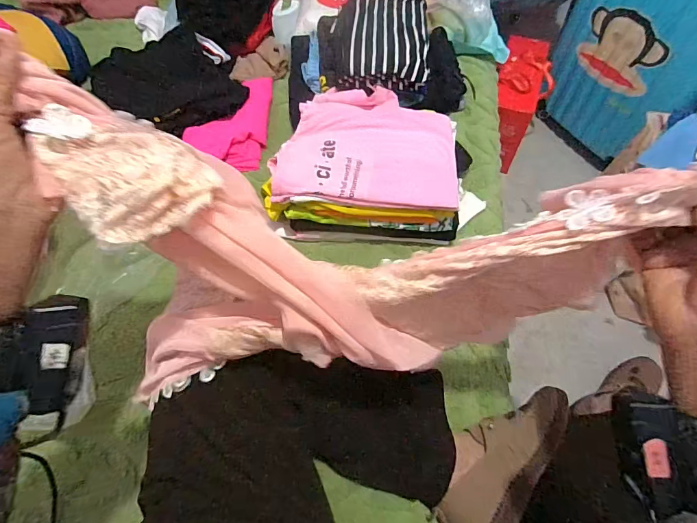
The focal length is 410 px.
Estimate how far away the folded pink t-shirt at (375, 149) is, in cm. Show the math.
Opposite edges: (268, 164), (457, 169)
Physical size ~ 29.9 cm
Size in the image = sqrt((457 - 268)**2 + (169 - 164)**2) = 189 px
Distance = focal length * physical size / size in the image = 410 * 29.9 / 189 = 64.9 cm
